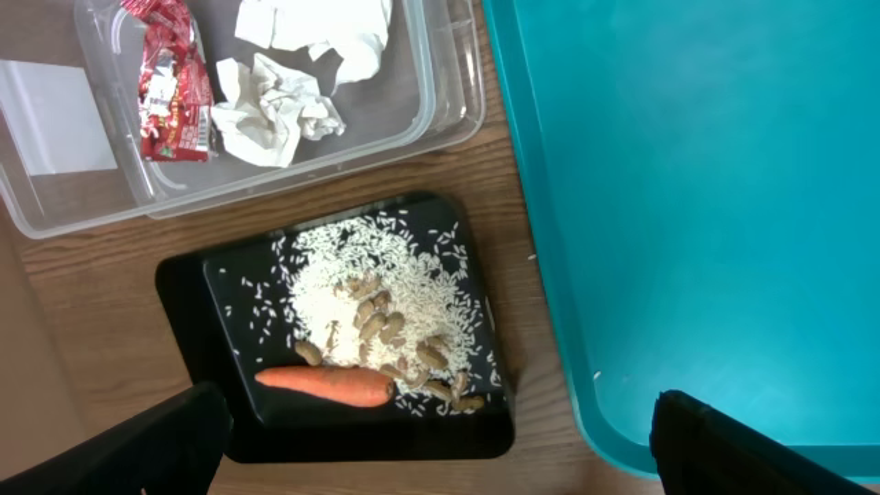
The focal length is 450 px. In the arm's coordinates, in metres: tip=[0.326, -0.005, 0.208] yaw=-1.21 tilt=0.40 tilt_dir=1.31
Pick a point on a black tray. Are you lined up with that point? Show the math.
Black tray: pixel (294, 426)
Spot straight below the gripper: (543, 235)
Error right in the picture ~ -0.210 m
Error up in the picture ~ -0.197 m
Picture right, in the arm's axes = (cos(yaw), sin(yaw)) = (cos(-1.21), sin(-1.21)) = (0.353, -0.936)
Picture up, in the arm's axes = (-sin(yaw), cos(yaw)) = (0.936, 0.353)
Move = error right * picture right + error up * picture up = -0.210 * (0.353, -0.936) + (-0.197) * (0.936, 0.353) = (-0.259, 0.127) m
Target = tip + move = (0.326, -0.005) + (-0.259, 0.127) = (0.067, 0.122) m
Distance to move = sqrt((-0.259)**2 + 0.127**2) = 0.288 m
Lined up (within 0.02 m)? 0.288 >= 0.02, so no
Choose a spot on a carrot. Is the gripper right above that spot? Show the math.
Carrot: pixel (359, 387)
Spot straight below the gripper: (543, 235)
Error right in the picture ~ -0.130 m
Error up in the picture ~ -0.128 m
Picture right, in the arm's axes = (cos(yaw), sin(yaw)) = (cos(-1.21), sin(-1.21)) = (0.353, -0.936)
Picture up, in the arm's axes = (-sin(yaw), cos(yaw)) = (0.936, 0.353)
Move = error right * picture right + error up * picture up = -0.130 * (0.353, -0.936) + (-0.128) * (0.936, 0.353) = (-0.166, 0.076) m
Target = tip + move = (0.326, -0.005) + (-0.166, 0.076) = (0.160, 0.071) m
Distance to move = sqrt((-0.166)**2 + 0.076**2) = 0.183 m
Lined up (within 0.02 m)? 0.183 >= 0.02, so no
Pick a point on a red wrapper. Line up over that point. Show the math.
Red wrapper: pixel (175, 98)
Spot straight below the gripper: (543, 235)
Error right in the picture ~ -0.272 m
Error up in the picture ~ 0.086 m
Picture right, in the arm's axes = (cos(yaw), sin(yaw)) = (cos(-1.21), sin(-1.21)) = (0.353, -0.936)
Picture up, in the arm's axes = (-sin(yaw), cos(yaw)) = (0.936, 0.353)
Move = error right * picture right + error up * picture up = -0.272 * (0.353, -0.936) + 0.086 * (0.936, 0.353) = (-0.016, 0.285) m
Target = tip + move = (0.326, -0.005) + (-0.016, 0.285) = (0.310, 0.280) m
Distance to move = sqrt((-0.016)**2 + 0.285**2) = 0.285 m
Lined up before moving (within 0.02 m)? 0.285 >= 0.02, so no
